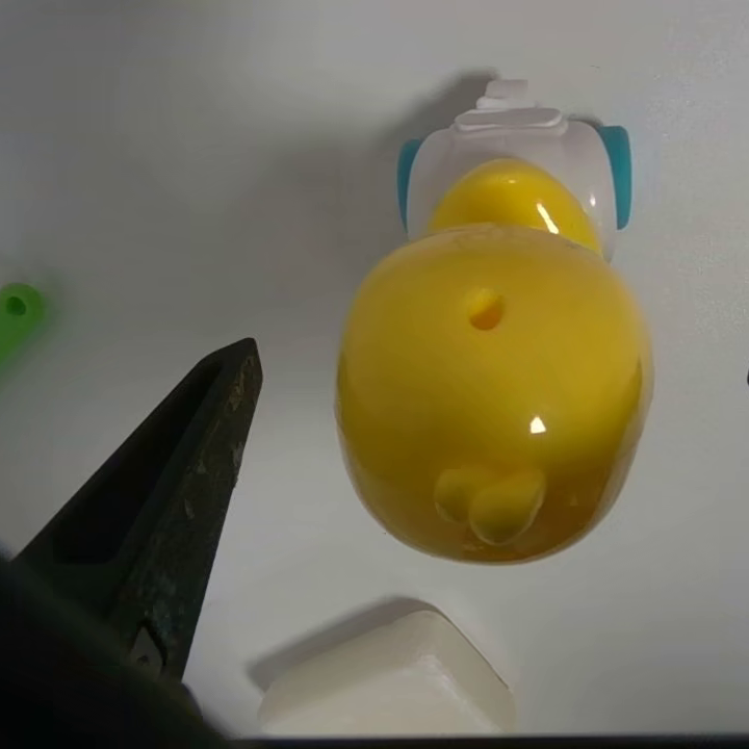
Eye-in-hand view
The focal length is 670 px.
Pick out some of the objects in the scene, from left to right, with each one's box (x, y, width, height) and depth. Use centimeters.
white block: [259, 611, 257, 124], 23.0 cm
yellow duck toy: [336, 158, 316, 405], 7.9 cm

